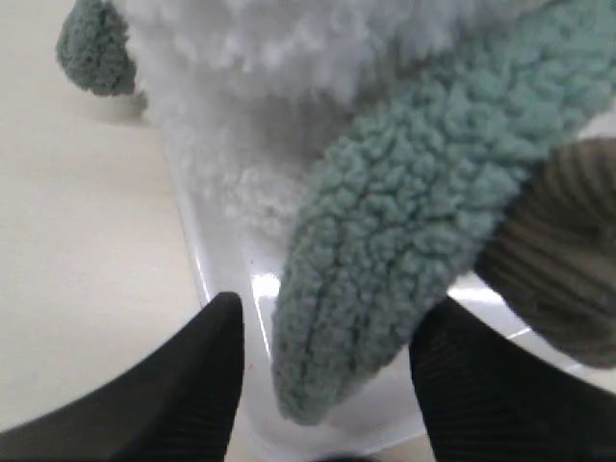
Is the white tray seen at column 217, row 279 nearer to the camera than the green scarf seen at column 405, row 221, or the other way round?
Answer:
It's the green scarf.
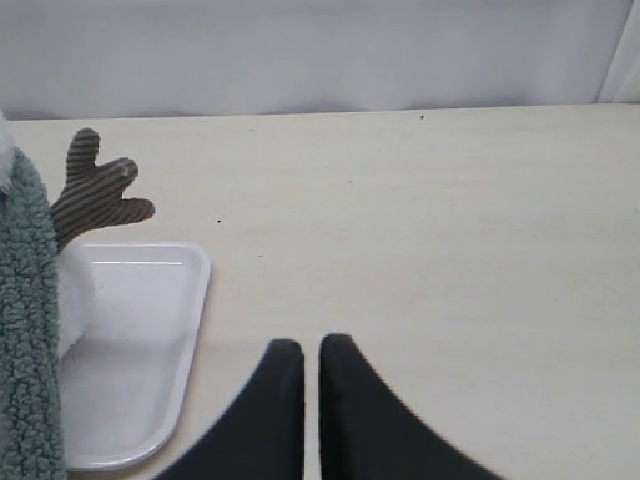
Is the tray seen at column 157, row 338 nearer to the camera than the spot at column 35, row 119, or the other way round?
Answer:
It's the tray seen at column 157, row 338.
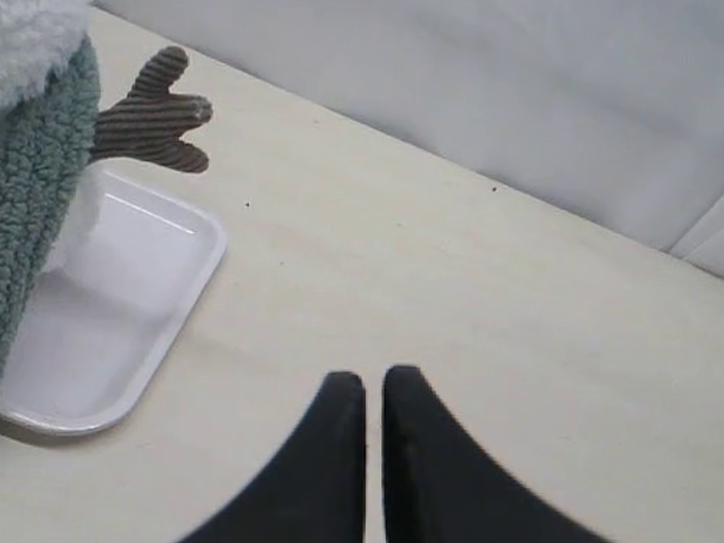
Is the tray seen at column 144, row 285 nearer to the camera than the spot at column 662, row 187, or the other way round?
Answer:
It's the tray seen at column 144, row 285.
